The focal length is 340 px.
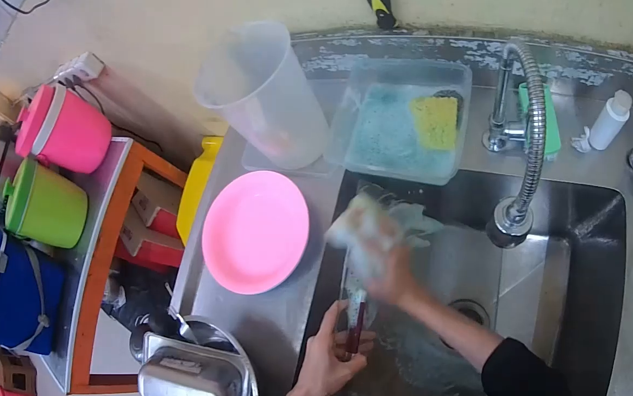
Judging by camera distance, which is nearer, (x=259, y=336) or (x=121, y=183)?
(x=259, y=336)

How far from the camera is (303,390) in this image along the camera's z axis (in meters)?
0.352

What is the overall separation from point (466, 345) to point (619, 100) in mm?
389

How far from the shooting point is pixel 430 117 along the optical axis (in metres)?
0.462

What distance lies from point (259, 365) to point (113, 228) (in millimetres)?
670

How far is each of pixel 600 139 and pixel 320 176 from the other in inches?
17.89

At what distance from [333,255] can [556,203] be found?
0.589 metres

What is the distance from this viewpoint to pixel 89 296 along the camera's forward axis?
78.1cm

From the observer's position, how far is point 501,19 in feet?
1.199

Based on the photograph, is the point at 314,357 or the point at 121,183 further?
the point at 121,183

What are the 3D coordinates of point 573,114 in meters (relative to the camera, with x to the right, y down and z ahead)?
(0.415, -0.135, 0.415)

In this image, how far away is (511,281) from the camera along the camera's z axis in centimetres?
64.3

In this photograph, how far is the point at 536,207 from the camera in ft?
2.174

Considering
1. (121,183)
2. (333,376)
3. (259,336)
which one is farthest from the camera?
(121,183)

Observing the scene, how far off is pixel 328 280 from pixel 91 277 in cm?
74.7

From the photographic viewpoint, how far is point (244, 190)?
0.539 meters

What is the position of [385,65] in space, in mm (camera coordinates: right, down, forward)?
(113, -224, 527)

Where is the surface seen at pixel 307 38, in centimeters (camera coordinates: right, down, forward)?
(-2.2, -26.4, 51.3)

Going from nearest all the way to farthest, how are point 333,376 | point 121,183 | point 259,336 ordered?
point 333,376 < point 259,336 < point 121,183

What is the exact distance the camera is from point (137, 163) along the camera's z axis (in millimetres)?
897

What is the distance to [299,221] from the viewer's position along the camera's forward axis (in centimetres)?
49.4

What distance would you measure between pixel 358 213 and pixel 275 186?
155 millimetres
